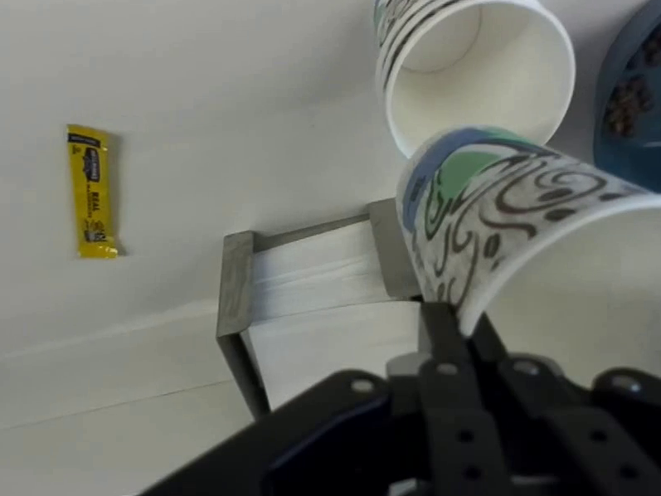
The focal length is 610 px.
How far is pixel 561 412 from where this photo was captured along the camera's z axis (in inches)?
4.03

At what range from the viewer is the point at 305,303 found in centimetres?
43.2

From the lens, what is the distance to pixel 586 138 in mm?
456

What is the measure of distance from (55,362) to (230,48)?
342 mm

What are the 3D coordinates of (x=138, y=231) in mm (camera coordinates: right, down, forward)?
(-149, -12, 478)

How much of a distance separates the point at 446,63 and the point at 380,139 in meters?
0.089

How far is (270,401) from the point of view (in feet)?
1.524

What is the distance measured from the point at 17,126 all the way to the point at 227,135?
0.454ft

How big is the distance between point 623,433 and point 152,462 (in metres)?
0.541

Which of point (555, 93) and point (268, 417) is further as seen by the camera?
point (555, 93)

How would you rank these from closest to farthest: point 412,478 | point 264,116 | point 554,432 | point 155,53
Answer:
point 554,432 < point 412,478 < point 155,53 < point 264,116

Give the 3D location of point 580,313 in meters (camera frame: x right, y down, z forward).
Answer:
(0.083, 0.022, 0.199)

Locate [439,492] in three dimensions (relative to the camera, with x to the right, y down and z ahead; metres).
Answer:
(0.015, 0.034, 0.083)

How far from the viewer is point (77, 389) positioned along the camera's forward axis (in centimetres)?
59.0

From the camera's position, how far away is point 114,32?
1.257 ft

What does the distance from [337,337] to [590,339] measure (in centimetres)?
25.3

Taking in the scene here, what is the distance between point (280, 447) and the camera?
101 millimetres

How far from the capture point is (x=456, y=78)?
36.1 cm

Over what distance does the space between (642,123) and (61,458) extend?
58.3 cm

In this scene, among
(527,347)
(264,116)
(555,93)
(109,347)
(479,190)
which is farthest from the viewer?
(109,347)

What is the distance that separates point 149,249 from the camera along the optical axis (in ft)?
1.607

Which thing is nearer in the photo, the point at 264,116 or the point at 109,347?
the point at 264,116

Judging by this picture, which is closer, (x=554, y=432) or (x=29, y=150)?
(x=554, y=432)
